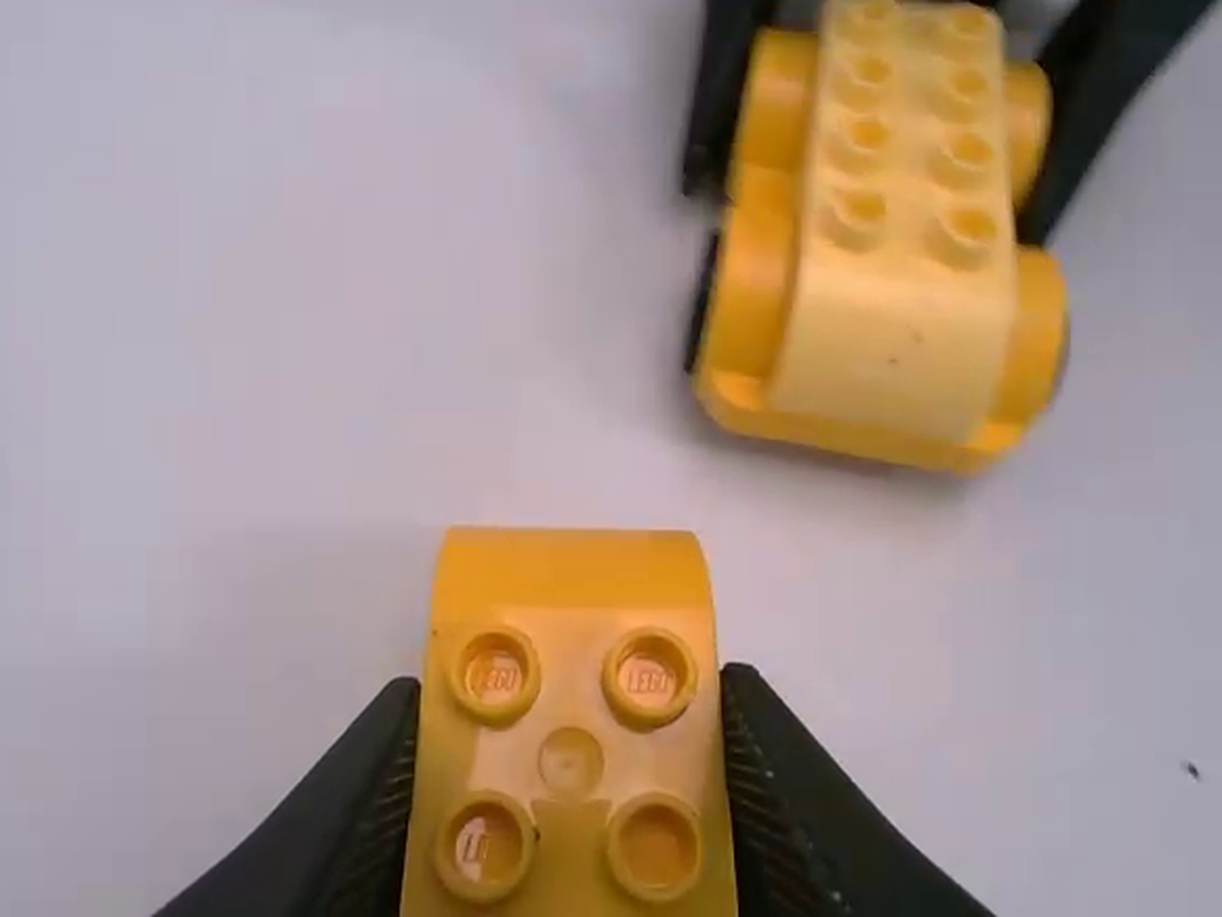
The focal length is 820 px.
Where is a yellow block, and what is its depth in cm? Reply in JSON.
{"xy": [571, 791], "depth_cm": 8.2}
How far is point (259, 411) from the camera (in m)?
0.15
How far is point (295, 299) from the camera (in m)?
0.17
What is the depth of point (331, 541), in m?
0.14
